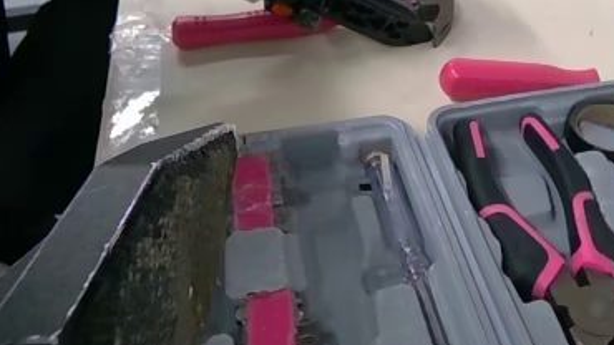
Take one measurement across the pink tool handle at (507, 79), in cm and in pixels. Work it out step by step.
True span ≈ 8.5 cm
Opposite edges: (440, 79), (599, 79)
Span in the image = 599 - 440 = 159 px
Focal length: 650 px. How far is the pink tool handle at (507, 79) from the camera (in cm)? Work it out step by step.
Distance = focal length × true span / span in the image = 650 × 8.5 / 159 = 34.7 cm
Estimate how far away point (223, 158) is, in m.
0.10
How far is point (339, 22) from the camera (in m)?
0.39
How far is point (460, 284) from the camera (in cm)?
24.1
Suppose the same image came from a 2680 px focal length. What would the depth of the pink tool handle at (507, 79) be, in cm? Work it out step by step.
Distance = focal length × true span / span in the image = 2680 × 8.5 / 159 = 143.3 cm
